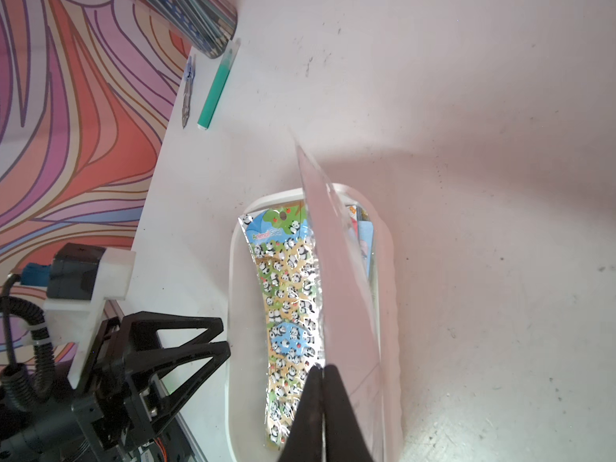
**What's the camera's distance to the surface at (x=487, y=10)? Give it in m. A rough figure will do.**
0.22 metres.

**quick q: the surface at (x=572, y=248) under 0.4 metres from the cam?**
Yes.

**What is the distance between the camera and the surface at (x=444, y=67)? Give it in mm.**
238 millimetres.

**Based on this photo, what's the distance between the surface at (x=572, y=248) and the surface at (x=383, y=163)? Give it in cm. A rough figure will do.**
16 centimetres.

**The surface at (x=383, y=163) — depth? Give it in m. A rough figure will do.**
0.26 metres.

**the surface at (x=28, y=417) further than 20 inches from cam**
No.

